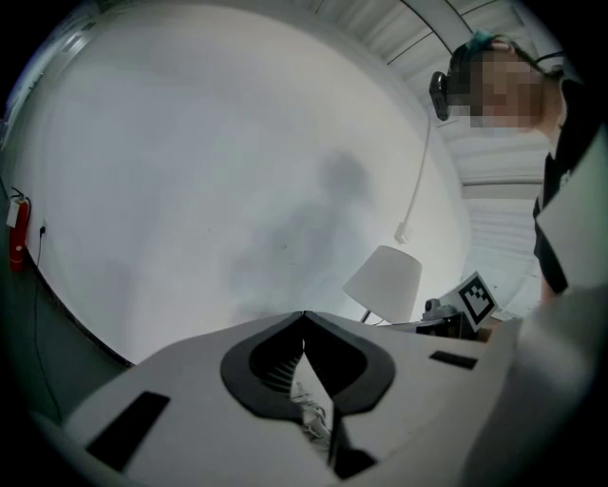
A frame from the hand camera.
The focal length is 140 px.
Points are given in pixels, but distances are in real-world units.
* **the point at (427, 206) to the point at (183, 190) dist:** 132 centimeters
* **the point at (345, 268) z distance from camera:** 60 centimeters
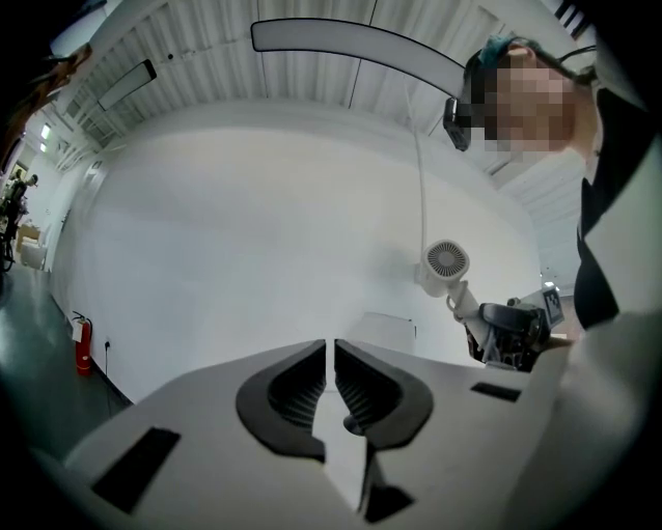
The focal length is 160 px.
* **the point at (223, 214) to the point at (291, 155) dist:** 50 centimeters
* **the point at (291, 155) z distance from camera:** 78 centimeters
